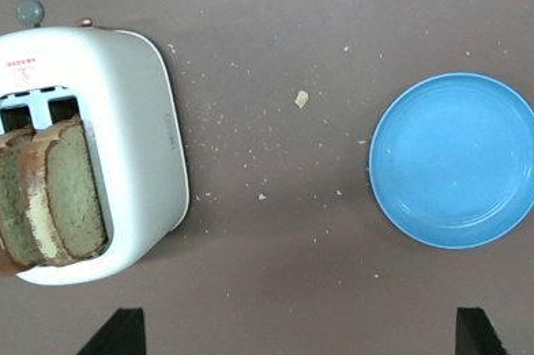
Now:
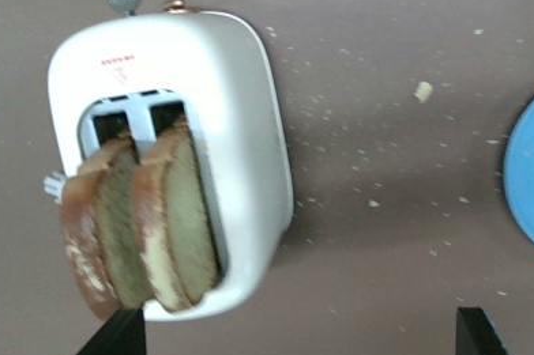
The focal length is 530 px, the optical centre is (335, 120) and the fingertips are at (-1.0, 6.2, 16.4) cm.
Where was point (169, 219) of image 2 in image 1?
[50, 183]
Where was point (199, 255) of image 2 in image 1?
[83, 221]
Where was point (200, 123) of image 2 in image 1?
[90, 114]
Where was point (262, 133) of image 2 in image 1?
[152, 129]
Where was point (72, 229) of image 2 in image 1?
out of view
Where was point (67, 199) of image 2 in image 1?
out of view
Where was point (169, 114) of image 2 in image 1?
[69, 111]
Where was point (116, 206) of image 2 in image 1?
[10, 176]
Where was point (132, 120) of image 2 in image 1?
[34, 113]
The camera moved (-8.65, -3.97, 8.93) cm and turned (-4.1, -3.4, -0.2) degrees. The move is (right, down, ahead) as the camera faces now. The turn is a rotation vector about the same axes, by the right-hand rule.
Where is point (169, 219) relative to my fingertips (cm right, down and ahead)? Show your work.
In image 1: (50, 183)
Lens distortion: small
Corrected for the turn = (50, 183) rotated by (4.1, 3.4, 0.2) degrees = (91, 143)
Disparity in x = 91 − 169 = -78 px
Pixels from centre = 91 − 335 = -244 px
Depth = (focal length × move right − pixels from centre × move ahead) ÷ disparity = (530 × (-8.65) − (-244) × 8.93) ÷ (-78) = (-4584.5 − (-2178.92)) ÷ (-78) = -2405.58 ÷ (-78) = 30.8 cm
Right of the camera = (x − centre x) × depth ÷ focal length = (169 − 335) × 30.8 ÷ 530 = -9.6 cm
Down from the camera = (y − centre y) × depth ÷ focal length = (219 − 120) × 30.8 ÷ 530 = 5.8 cm
Offset = (right, down, depth) − fingertips = (-9.6, 5.8, 30.8) − (-1.0, 6.2, 16.4) = (-8.6, -0.4, 14.4) cm
Would the fingertips close on that exact spot? no
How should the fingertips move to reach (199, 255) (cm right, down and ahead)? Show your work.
In image 1: (83, 221)
Lens distortion: small
Corrected for the turn = (83, 221) rotated by (4.1, 3.4, 0.2) degrees = (123, 179)
Disparity in x = 123 − 199 = -76 px
Pixels from centre = 123 − 335 = -212 px
Depth = (focal length × move right − pixels from centre × move ahead) ÷ disparity = (530 × (-8.65) − (-212) × 8.93) ÷ (-76) = (-4584.5 − (-1893.16)) ÷ (-76) = -2691.34 ÷ (-76) = 35.4 cm
Right of the camera = (x − centre x) × depth ÷ focal length = (199 − 335) × 35.4 ÷ 530 = -9.1 cm
Down from the camera = (y − centre y) × depth ÷ focal length = (255 − 120) × 35.4 ÷ 530 = 9.0 cm
Offset = (right, down, depth) − fingertips = (-9.1, 9.0, 35.4) − (-1.0, 6.2, 16.4) = (-8.1, 2.8, 19.0) cm
Would the fingertips close on that exact spot? no
